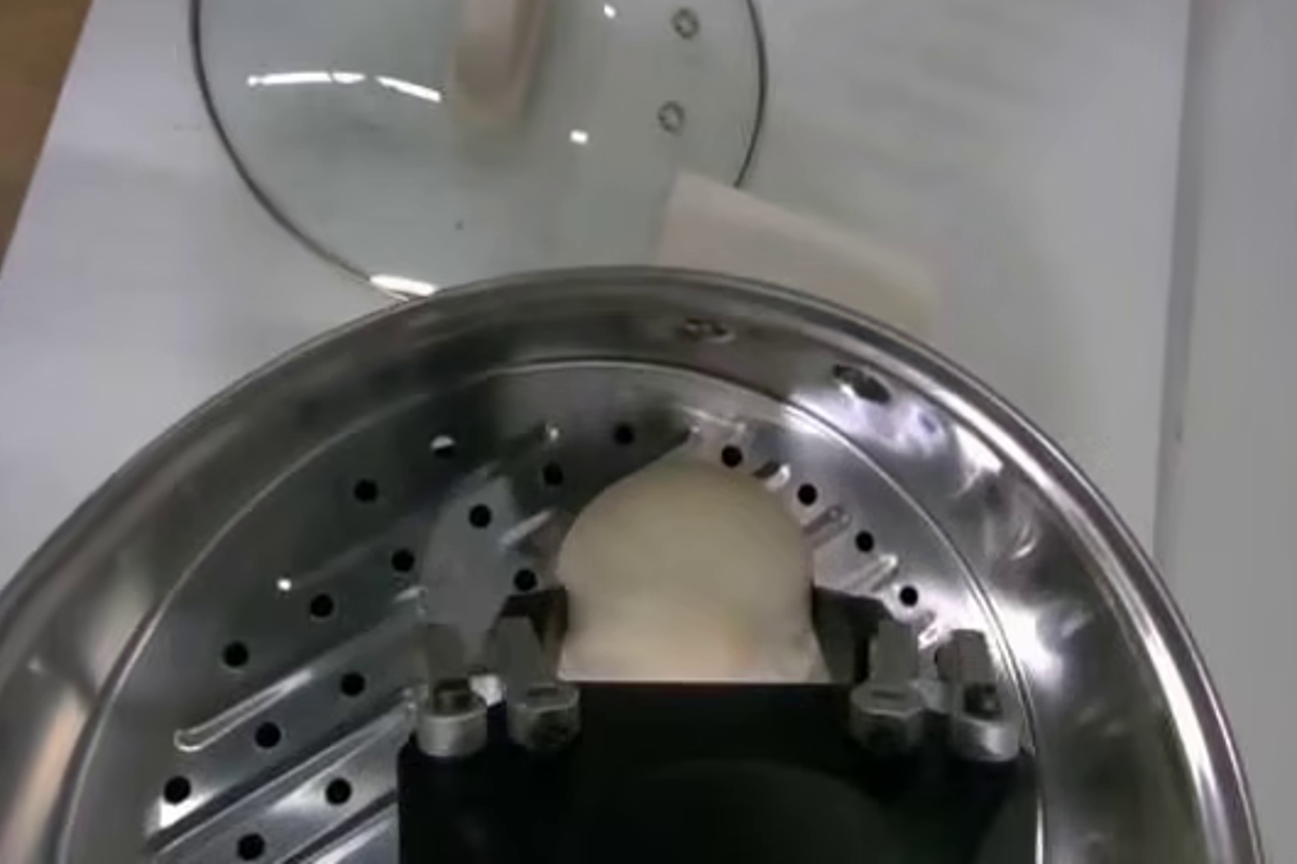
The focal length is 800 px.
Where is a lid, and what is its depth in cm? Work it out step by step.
Location: (353, 135)
Edge pixels: (219, 128), (759, 128)
Size in pixels = 759 − 219 = 540 px
True size ≈ 26.4 cm
Depth = focal length × true size / size in pixels = 800 × 26.4 / 540 = 39.1 cm
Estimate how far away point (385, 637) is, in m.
0.250
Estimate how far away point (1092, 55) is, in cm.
48.1
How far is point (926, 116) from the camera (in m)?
0.450
